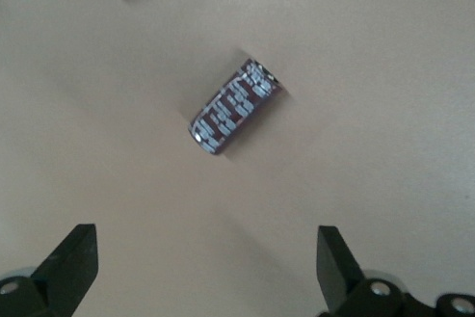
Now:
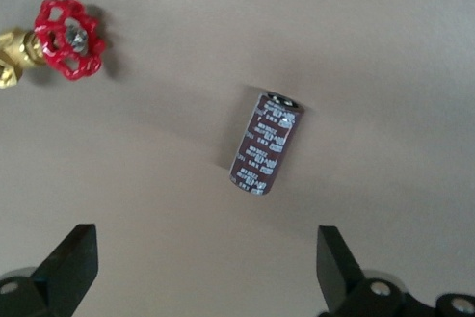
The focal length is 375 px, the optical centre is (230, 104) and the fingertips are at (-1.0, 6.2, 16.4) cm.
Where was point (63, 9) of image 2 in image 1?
out of view
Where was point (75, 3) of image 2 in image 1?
out of view
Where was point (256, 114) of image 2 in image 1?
[237, 73]
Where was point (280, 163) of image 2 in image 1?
[242, 129]
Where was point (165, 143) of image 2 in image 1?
[143, 74]
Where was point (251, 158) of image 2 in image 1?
[215, 112]
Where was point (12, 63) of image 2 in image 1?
out of view
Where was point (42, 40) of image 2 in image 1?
out of view
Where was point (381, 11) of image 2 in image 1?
[389, 26]
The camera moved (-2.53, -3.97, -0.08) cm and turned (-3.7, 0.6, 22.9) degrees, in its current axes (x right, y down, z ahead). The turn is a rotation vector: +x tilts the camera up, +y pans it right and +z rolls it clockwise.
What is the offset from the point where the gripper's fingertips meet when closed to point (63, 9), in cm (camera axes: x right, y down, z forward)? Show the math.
Same point in image 1: out of view, so can't triangulate
Depth ≈ 22.1 cm
Right of the camera ≈ -10.0 cm
Down from the camera ≈ -5.7 cm
From the fingertips = (right, down, depth) - fingertips = (-10.0, -5.7, 22.1) - (-1.0, 6.2, 16.4) = (-9.0, -11.9, 5.7) cm
Would the fingertips close on that exact spot? no
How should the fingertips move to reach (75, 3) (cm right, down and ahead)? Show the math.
Same point in image 1: out of view, so can't triangulate
Depth ≈ 23.1 cm
Right of the camera = (x - centre x) × depth / focal length = (75 - 230) × 23.1 / 375 = -9.5 cm
Down from the camera = (y - centre y) × depth / focal length = (3 - 104) × 23.1 / 375 = -6.2 cm
From the fingertips = (right, down, depth) - fingertips = (-9.5, -6.2, 23.1) - (-1.0, 6.2, 16.4) = (-8.5, -12.4, 6.7) cm
Would the fingertips close on that exact spot? no
